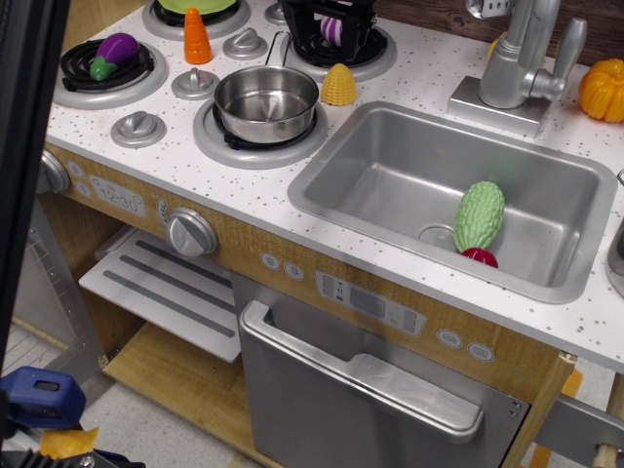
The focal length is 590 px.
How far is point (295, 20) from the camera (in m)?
0.570
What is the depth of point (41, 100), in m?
0.213
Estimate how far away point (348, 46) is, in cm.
56.2
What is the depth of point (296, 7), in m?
0.560
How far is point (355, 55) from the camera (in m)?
0.569
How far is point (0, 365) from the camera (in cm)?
21.9
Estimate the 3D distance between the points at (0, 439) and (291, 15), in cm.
45.8
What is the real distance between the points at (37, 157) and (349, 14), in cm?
38.4
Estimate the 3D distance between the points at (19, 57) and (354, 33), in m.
0.390
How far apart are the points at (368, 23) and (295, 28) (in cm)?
7.9
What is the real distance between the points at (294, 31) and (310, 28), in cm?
2.5
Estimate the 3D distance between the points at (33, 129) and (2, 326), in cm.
7.2
